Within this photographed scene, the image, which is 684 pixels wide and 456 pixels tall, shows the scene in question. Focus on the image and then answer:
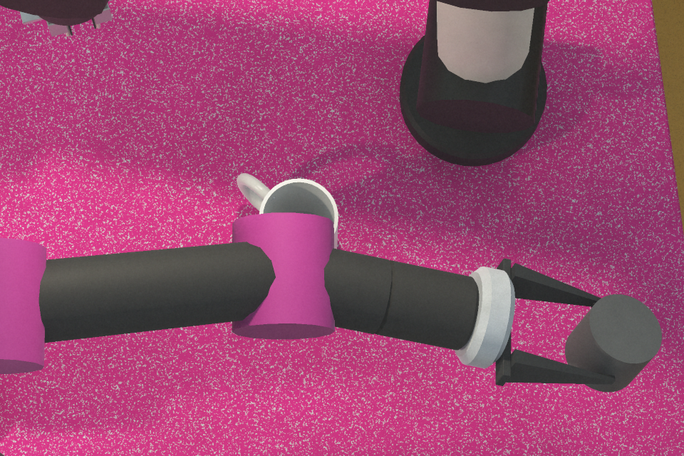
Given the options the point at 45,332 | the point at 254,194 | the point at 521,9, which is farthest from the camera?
the point at 254,194

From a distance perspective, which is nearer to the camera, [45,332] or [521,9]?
[45,332]

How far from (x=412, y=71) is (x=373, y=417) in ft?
0.993

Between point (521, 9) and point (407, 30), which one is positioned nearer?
point (521, 9)

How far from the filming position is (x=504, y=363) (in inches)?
58.05

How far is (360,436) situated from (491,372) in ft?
0.414

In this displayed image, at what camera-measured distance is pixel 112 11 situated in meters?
1.893

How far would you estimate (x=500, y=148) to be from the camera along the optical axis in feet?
6.018

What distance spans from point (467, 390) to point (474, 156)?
0.203 metres

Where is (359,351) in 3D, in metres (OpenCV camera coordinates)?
(0.015, 0.107, 1.832)

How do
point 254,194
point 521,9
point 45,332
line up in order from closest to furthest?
1. point 45,332
2. point 521,9
3. point 254,194

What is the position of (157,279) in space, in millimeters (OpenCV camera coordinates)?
(-120, 34, 1383)

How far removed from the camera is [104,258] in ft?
4.523

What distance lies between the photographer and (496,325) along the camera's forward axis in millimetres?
1464

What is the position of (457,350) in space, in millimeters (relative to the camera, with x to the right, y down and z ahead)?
(82, 87, 1501)

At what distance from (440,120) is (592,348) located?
0.335 metres

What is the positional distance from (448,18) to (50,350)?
493 millimetres

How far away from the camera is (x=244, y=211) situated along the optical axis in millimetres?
1856

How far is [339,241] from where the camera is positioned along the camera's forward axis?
1852mm

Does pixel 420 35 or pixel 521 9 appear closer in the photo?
pixel 521 9

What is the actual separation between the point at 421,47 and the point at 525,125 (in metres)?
0.151

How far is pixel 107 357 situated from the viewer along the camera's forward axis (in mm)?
1829

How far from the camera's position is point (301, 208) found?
1.843 meters
